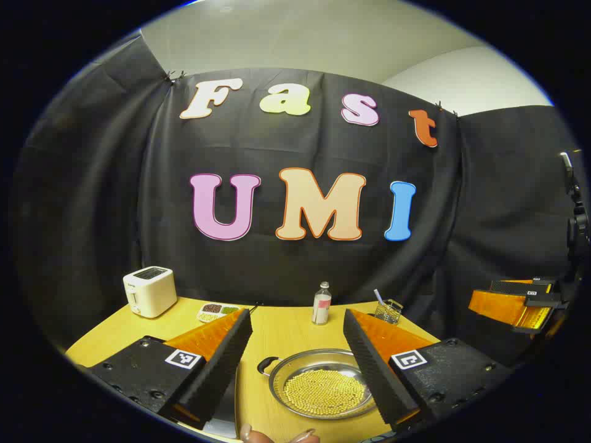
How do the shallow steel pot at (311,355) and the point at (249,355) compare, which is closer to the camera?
the shallow steel pot at (311,355)
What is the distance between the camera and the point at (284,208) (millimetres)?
about 751 mm
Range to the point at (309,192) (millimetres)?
about 760 mm
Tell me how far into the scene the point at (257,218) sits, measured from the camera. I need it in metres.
about 0.751 m
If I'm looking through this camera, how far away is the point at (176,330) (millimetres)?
about 454 mm
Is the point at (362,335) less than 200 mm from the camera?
yes
